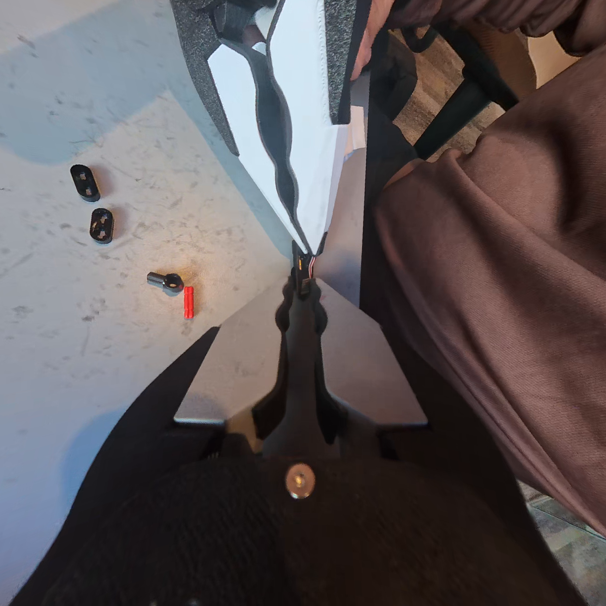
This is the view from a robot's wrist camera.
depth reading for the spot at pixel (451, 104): 41.0 cm
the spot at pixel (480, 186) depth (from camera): 20.8 cm
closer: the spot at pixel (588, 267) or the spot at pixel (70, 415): the spot at pixel (70, 415)
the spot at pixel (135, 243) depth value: 12.1 cm
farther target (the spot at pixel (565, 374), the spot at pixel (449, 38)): the spot at pixel (449, 38)
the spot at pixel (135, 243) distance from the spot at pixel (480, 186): 25.1 cm
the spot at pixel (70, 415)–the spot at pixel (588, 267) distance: 28.0 cm
